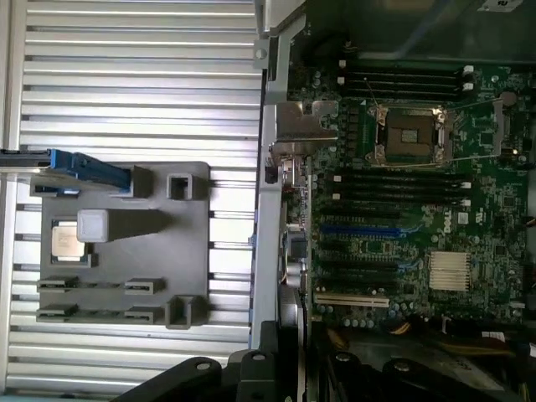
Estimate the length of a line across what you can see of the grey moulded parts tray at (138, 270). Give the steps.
Physical span ~ 21.4 cm
Edges: (41, 244), (207, 245)
Span in the image = sqrt((207 - 41)**2 + (245 - 244)**2) = 166 px
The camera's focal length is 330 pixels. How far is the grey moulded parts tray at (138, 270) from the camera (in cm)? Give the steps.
Distance from the camera = focal length * physical span / span in the image = 330 * 21.4 / 166 = 42.5 cm
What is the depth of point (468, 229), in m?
0.39
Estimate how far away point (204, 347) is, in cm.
40.9
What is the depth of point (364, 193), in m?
0.39
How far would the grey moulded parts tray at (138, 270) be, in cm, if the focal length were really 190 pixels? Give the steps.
Distance from the camera = focal length * physical span / span in the image = 190 * 21.4 / 166 = 24.5 cm
